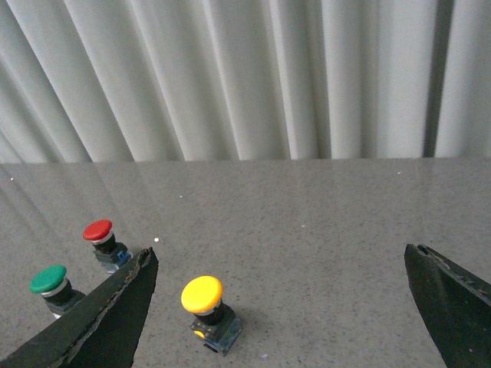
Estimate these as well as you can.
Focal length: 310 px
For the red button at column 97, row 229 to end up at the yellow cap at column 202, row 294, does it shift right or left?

right

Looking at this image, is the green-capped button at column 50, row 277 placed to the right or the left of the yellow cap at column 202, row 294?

left

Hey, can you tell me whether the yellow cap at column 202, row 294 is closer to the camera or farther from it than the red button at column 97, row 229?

closer

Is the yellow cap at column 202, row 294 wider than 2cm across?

yep

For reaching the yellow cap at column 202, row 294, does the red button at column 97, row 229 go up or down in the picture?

down

